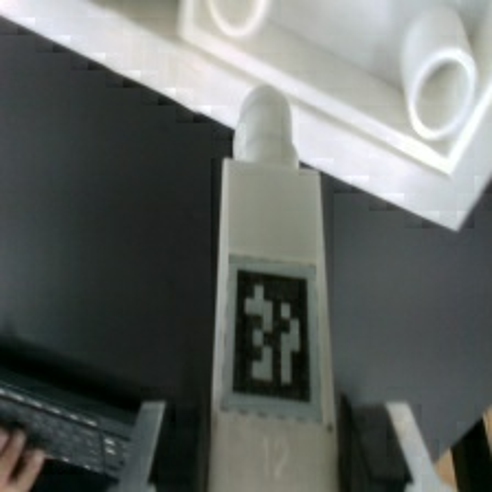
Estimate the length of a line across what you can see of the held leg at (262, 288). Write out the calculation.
True span ≈ 2.5 cm
Endpoints: (218, 288), (326, 288)
Apparent span = 326 - 218 = 108 px
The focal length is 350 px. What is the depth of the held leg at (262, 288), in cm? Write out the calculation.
Distance = focal length * true span / apparent span = 350 * 2.5 / 108 = 8.1 cm
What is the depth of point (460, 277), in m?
0.288
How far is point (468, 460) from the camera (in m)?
0.865
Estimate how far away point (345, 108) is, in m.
0.196
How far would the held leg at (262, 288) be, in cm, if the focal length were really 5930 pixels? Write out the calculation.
Distance = focal length * true span / apparent span = 5930 * 2.5 / 108 = 137.3 cm
